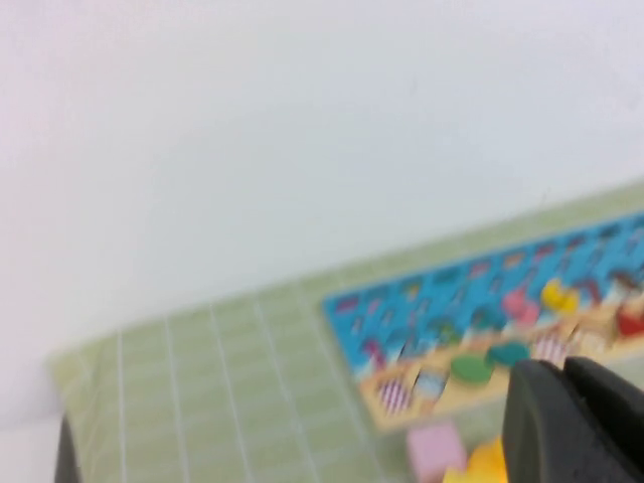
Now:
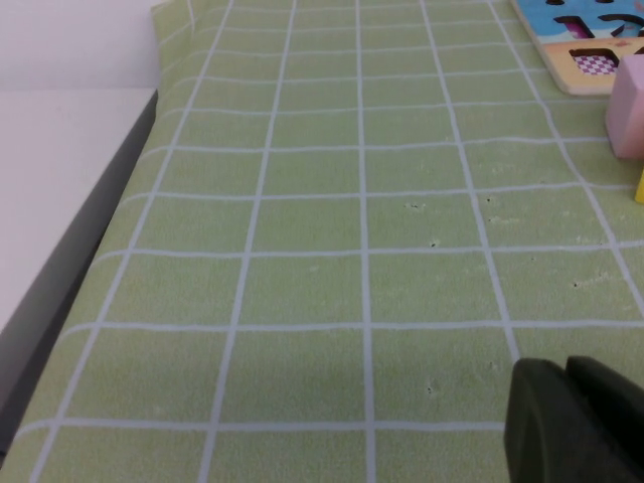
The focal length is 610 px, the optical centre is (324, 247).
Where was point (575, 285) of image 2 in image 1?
out of view
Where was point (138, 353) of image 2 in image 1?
out of view
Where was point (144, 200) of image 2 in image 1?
out of view
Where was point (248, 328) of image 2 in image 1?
out of view
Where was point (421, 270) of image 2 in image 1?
out of view
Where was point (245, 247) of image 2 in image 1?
out of view
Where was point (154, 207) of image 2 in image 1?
out of view
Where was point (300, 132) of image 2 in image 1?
out of view
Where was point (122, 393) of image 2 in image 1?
out of view
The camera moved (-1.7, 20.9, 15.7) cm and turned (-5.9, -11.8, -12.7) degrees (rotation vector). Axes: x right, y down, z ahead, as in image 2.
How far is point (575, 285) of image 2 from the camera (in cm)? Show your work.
Match in image 1: out of view, so can't triangulate
Estimated depth ≈ 23.8 cm
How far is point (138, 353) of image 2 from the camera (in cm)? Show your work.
Match in image 1: out of view, so can't triangulate
Estimated depth ≈ 21.9 cm
